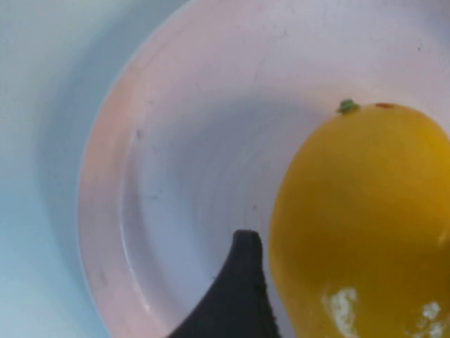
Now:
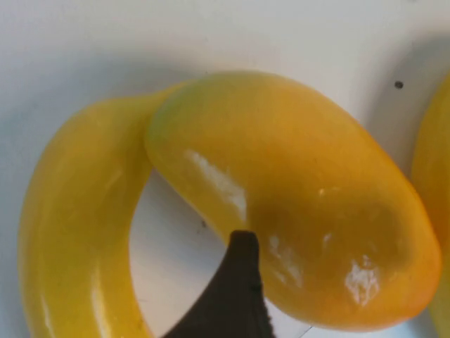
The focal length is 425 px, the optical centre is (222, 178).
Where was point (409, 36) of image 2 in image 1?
out of view
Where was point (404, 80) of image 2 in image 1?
out of view
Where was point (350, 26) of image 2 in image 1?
out of view
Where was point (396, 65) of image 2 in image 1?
out of view
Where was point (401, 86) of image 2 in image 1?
out of view
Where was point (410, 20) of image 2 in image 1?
out of view
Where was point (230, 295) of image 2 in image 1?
on the gripper
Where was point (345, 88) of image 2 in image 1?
out of view
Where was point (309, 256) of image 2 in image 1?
out of view
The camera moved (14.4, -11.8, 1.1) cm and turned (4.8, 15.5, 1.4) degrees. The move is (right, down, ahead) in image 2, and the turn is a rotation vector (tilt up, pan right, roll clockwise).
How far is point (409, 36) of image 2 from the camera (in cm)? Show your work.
Same point in image 1: out of view, so can't triangulate
Depth by eye ≈ 19.0 cm
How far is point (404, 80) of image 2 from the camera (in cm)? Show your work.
Same point in image 1: out of view, so can't triangulate
Depth by eye ≈ 19.2 cm
